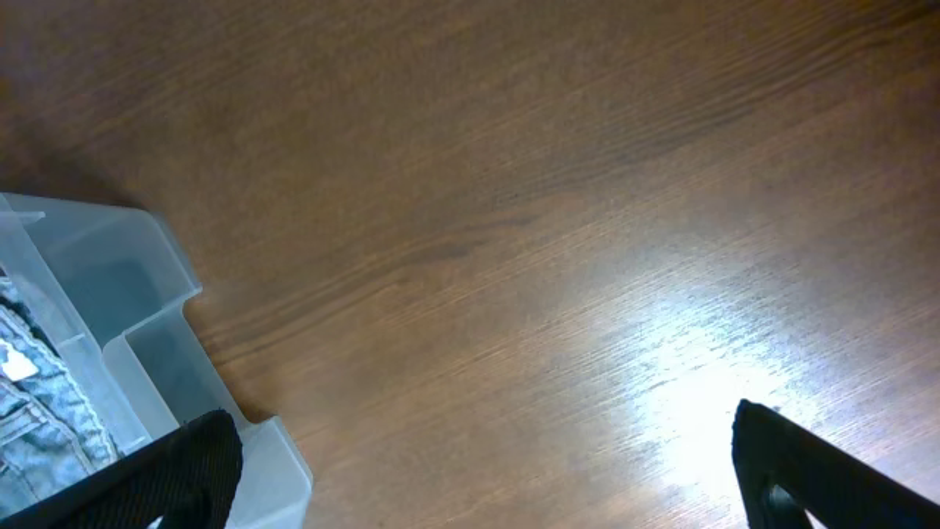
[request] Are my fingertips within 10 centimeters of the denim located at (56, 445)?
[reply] no
